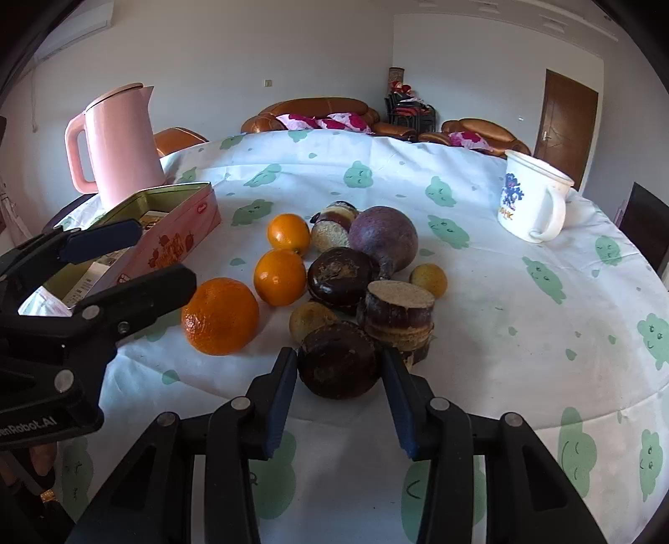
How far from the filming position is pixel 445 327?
0.517 ft

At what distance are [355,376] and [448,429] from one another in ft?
0.174

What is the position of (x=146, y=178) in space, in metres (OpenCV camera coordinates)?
(-0.333, -0.191, 0.325)

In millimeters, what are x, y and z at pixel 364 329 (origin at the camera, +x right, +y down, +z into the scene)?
(14, 21, 127)

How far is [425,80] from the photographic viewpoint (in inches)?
116.49

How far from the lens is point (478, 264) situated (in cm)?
20.9

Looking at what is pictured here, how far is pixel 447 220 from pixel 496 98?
409.7 cm

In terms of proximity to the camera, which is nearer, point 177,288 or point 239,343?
point 177,288

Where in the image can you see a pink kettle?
(121, 142)

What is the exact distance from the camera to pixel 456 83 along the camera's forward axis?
2.675 meters

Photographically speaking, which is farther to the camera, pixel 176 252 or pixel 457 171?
pixel 457 171

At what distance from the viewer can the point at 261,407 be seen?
77mm

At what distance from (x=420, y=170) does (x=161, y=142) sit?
4.733ft

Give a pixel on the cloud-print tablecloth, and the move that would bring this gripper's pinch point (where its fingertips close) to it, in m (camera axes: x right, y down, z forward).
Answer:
(502, 293), offset (0.135, -0.032, 0.052)

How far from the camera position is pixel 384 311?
0.392ft

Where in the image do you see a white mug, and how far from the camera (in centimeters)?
(531, 201), 22.0 centimeters

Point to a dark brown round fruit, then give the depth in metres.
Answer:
[339,362], 0.108 metres

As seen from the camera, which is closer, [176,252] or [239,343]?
[239,343]

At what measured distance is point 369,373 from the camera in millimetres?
110

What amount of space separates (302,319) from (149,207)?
12.44 inches

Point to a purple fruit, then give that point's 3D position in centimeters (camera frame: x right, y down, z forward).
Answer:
(383, 237), at (3.0, -3.4, 16.8)

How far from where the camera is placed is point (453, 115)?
3041 millimetres
